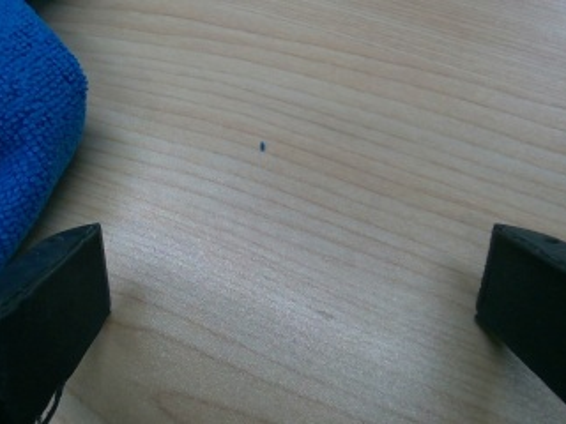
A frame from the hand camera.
Tell me how far into the scene the spot at 473,262 sits, measured from the camera. [m] Round it. Just the number.
Answer: 0.11
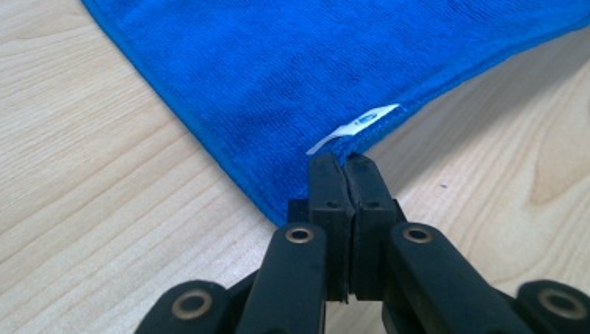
Tell me how far into the scene the spot at 371,223 sits, measured from the camera. [m] Round it. Just the number.
Answer: 0.08
